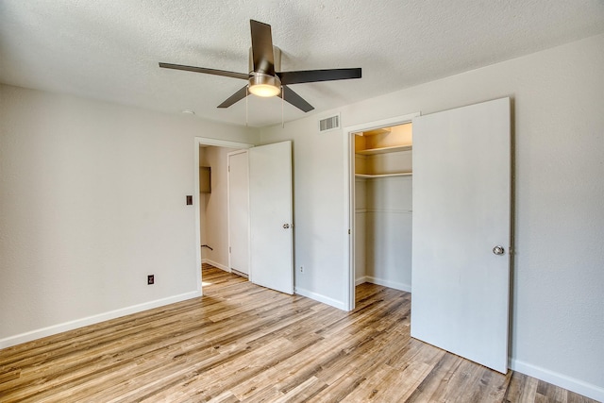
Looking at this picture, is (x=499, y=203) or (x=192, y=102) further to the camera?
(x=192, y=102)

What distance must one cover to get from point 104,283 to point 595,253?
429cm

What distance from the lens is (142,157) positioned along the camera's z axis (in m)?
3.31

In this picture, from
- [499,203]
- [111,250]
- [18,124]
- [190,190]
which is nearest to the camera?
[499,203]

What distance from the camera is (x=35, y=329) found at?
8.84 ft

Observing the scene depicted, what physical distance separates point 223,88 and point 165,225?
1.83 m

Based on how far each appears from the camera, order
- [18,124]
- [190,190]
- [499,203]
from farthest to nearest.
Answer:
1. [190,190]
2. [18,124]
3. [499,203]

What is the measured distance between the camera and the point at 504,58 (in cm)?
214

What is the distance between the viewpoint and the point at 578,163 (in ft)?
6.31

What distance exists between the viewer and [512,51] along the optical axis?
80.7 inches

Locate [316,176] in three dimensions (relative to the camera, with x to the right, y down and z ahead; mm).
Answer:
(185, -310, 3592)

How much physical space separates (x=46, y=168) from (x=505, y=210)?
13.3ft

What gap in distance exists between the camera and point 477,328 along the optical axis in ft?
7.45

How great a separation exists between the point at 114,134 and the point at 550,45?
3960 millimetres

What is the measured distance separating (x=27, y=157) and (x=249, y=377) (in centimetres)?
282

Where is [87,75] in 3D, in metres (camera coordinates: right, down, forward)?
(-1.82, -1.06, 2.40)

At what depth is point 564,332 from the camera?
6.53ft

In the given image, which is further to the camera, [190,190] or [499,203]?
[190,190]

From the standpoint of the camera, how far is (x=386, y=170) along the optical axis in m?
4.19

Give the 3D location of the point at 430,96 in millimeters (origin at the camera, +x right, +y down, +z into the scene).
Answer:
(1181, -960, 2605)

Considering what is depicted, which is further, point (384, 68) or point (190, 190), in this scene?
point (190, 190)

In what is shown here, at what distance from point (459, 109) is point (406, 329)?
2109 millimetres

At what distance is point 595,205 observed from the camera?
1869 mm
